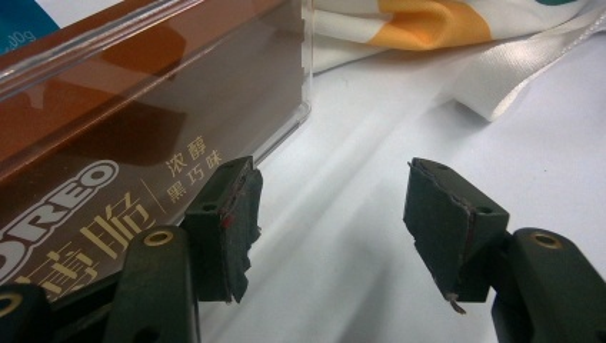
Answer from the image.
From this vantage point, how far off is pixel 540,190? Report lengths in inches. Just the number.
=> 5.3
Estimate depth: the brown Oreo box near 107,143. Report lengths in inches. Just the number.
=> 3.2
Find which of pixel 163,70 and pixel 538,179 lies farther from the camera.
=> pixel 538,179
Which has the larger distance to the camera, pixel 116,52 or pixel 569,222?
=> pixel 569,222
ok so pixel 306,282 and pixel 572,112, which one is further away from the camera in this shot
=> pixel 572,112
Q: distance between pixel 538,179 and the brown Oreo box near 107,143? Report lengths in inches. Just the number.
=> 6.6
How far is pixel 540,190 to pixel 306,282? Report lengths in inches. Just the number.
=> 4.3
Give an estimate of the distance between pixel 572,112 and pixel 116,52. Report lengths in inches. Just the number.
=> 8.2
